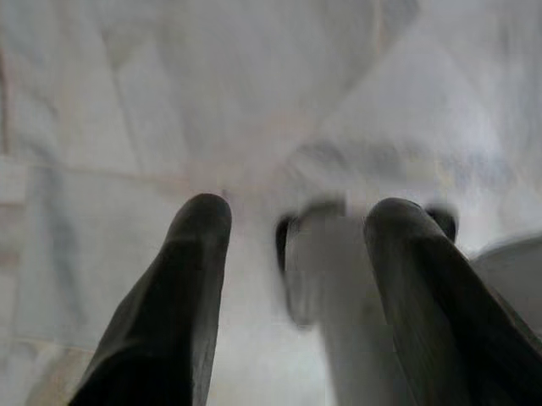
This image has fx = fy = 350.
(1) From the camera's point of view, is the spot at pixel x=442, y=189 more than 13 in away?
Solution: Yes.
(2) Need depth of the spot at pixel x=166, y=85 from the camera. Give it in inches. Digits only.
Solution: 24.1
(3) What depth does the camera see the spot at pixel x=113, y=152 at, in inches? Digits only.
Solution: 24.3
